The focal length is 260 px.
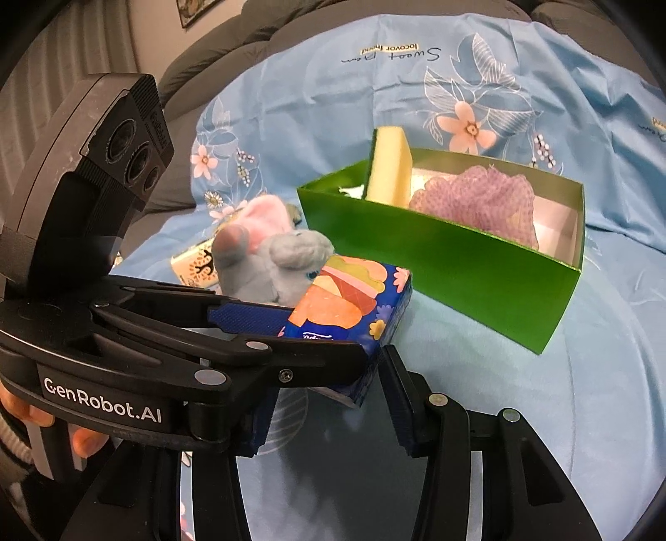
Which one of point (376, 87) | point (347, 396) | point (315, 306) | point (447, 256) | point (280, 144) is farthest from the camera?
point (280, 144)

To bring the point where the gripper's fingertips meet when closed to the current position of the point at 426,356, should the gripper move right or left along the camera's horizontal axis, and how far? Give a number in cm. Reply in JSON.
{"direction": "right", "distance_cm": 6.2}

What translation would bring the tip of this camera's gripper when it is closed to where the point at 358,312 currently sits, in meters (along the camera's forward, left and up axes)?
(-0.010, -0.012, 0.023)

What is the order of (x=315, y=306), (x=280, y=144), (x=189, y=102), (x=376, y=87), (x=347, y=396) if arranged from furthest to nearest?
(x=189, y=102)
(x=280, y=144)
(x=376, y=87)
(x=315, y=306)
(x=347, y=396)

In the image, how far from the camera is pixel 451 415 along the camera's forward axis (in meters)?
0.06

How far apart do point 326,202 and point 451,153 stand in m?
0.20

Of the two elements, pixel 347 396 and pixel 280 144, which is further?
pixel 280 144

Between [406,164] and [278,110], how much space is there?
1.163 feet

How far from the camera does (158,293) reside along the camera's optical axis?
10.8cm

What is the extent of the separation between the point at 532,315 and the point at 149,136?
22.5cm

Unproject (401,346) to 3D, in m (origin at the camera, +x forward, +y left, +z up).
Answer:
(0.167, -0.048, -0.042)

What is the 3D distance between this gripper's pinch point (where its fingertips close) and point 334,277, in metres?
0.04

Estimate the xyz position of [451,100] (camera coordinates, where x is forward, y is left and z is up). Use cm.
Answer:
(26.0, -16.8, 25.7)

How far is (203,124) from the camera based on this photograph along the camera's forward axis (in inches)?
20.12

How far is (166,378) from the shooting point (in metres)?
0.04

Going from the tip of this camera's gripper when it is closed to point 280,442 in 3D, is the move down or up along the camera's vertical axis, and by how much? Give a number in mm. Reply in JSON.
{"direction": "down", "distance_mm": 57}

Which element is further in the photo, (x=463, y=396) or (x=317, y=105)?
(x=317, y=105)

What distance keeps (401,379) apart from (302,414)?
0.275 ft

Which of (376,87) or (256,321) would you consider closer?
(256,321)

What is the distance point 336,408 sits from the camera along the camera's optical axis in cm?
14.1

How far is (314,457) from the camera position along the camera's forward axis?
119 millimetres

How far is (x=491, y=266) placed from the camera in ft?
0.43

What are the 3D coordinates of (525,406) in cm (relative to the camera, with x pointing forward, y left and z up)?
(10.6, -11.5, -7.2)

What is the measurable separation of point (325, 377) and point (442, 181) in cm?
18.8

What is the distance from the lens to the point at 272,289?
184mm

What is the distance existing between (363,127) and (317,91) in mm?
121

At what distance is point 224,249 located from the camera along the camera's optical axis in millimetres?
174
